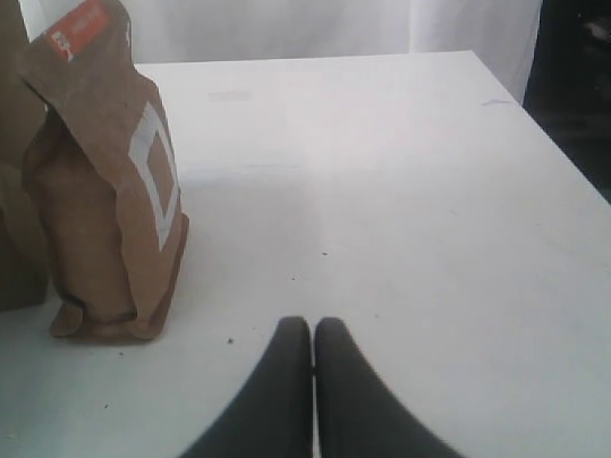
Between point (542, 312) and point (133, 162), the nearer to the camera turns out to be point (133, 162).
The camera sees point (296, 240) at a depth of 16 in.
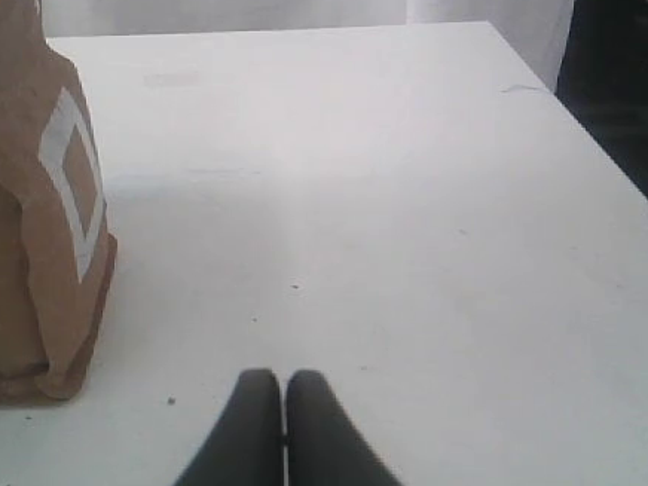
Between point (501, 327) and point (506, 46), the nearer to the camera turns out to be point (501, 327).
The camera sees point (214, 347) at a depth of 14 in.
